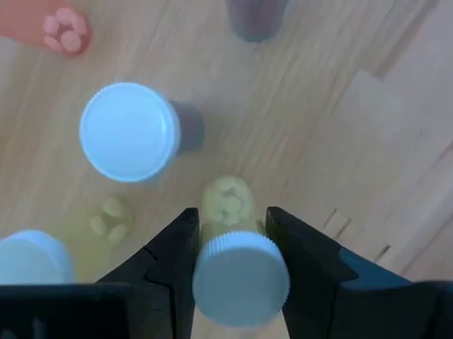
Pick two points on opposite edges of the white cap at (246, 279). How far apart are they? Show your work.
Actual span ≈ 2.3 cm
Edge pixels: (193, 279), (288, 279)
Span in pixels = 288 - 193 = 95 px
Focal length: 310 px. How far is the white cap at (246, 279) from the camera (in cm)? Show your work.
Distance from the camera = focal length · actual span / span in pixels = 310 · 2.3 / 95 = 7.5 cm
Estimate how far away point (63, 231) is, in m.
0.155
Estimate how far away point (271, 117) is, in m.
0.132
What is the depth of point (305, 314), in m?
0.073
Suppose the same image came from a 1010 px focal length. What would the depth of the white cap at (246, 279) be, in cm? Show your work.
Distance from the camera = focal length · actual span / span in pixels = 1010 · 2.3 / 95 = 24.5 cm
